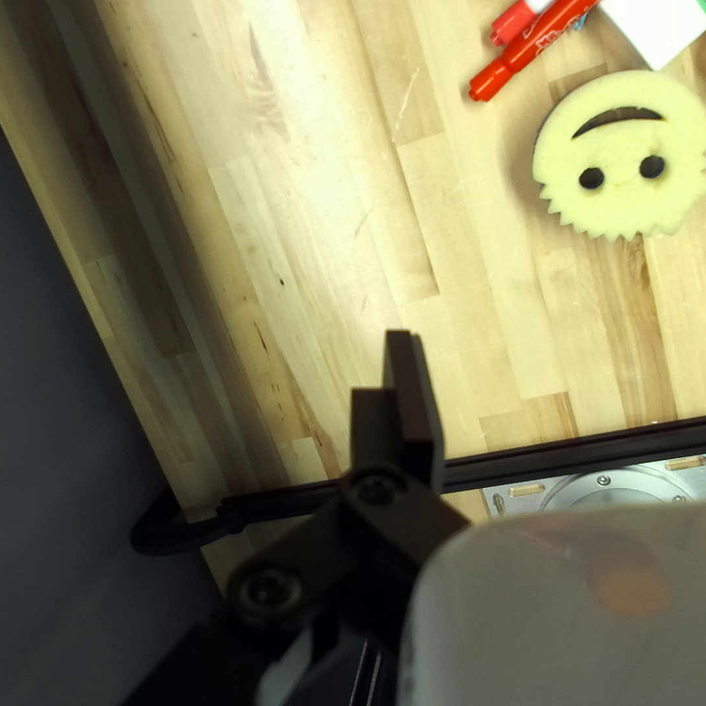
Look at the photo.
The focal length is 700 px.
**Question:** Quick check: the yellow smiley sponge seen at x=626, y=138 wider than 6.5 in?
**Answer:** nope

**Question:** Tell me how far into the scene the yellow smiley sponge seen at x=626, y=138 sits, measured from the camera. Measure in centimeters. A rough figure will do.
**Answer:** 42

